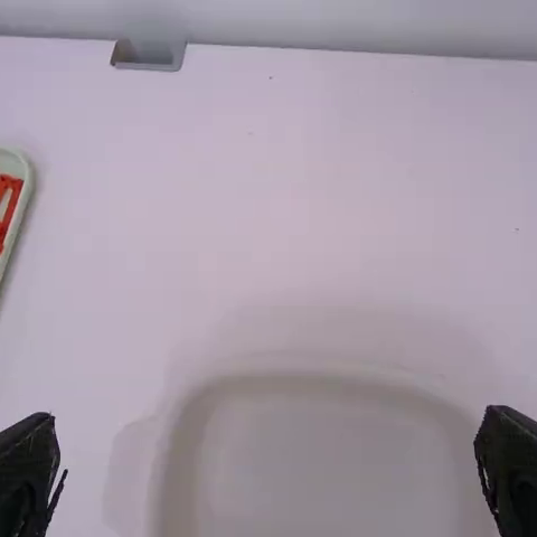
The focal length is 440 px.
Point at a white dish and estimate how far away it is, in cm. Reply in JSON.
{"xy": [322, 449], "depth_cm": 27.2}
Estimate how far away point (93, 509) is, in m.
0.269
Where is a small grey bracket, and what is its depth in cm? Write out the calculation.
Position in the image: (149, 54)
Edges: (112, 54), (184, 56)
Span in pixels = √((184 - 112)² + (56 - 54)²) = 72 px
True span ≈ 6.7 cm
Depth = focal length · true span / span in pixels = 440 · 6.7 / 72 = 40.9 cm
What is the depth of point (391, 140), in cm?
34.5
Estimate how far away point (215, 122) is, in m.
0.360
